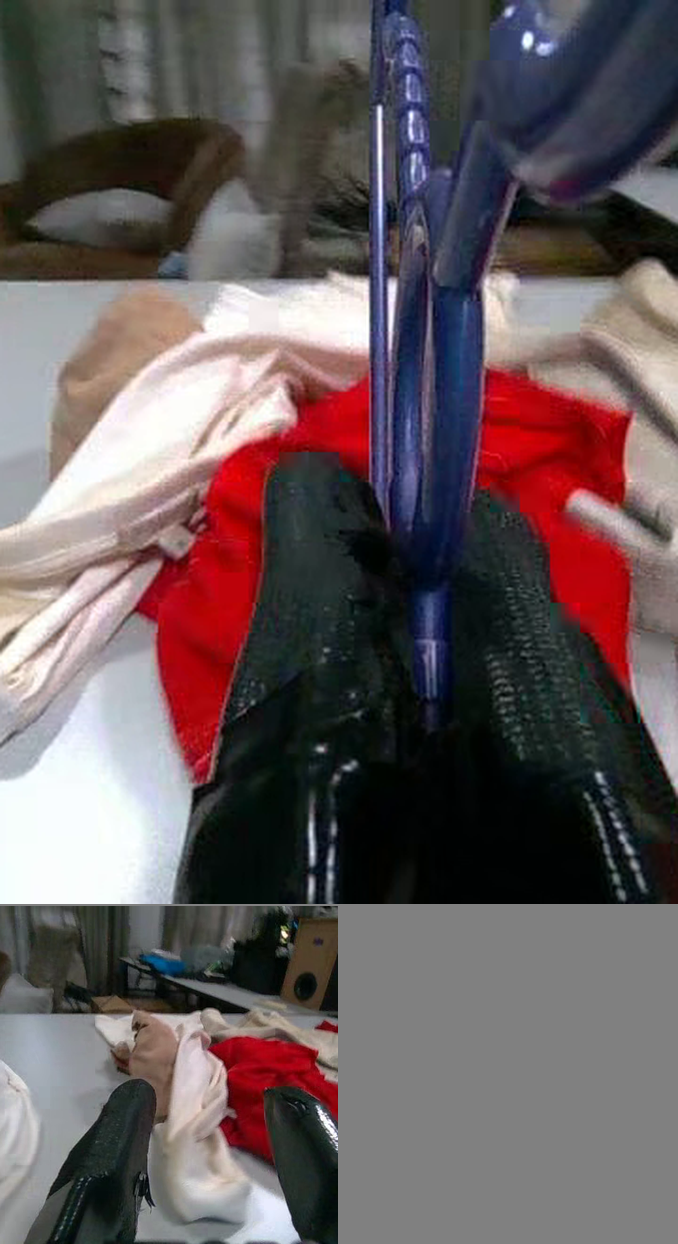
### How far does the surface at x=202, y=1193 lie from the point of view of this shot?
0.215m.

### Which is nearer to the camera, would you say: the surface at x=125, y=1035 or the surface at x=168, y=1120?
The surface at x=168, y=1120.

### how far is it the surface at x=293, y=1060 to the surface at x=0, y=1220
0.350m.

### Does the surface at x=293, y=1060 fall at a range of less than 0.86m from the camera? Reply YES or NO.
YES.

### Please tell me whether the surface at x=217, y=1021 or the surface at x=0, y=1220 is farther from the camera.
The surface at x=217, y=1021.

### Compute the depth of the surface at x=179, y=1188 in camera coordinates.
0.218m.

